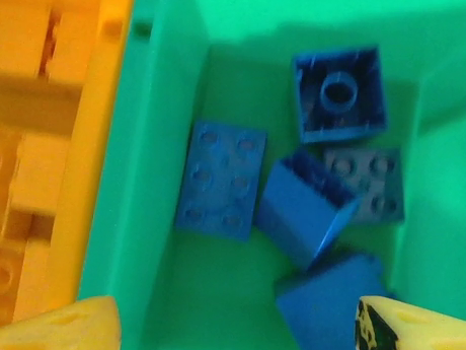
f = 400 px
<question>distance from fingertips to the yellow bin at 98,126?</question>
<answer>6.7 centimeters</answer>
<question>Do I correct left or right to get aligned with the green bin at 155,126?</question>
<answer>Left</answer>
<question>how far ahead of the gripper tips is the green bin at 155,126 along its axis</question>
<answer>4.9 centimeters</answer>
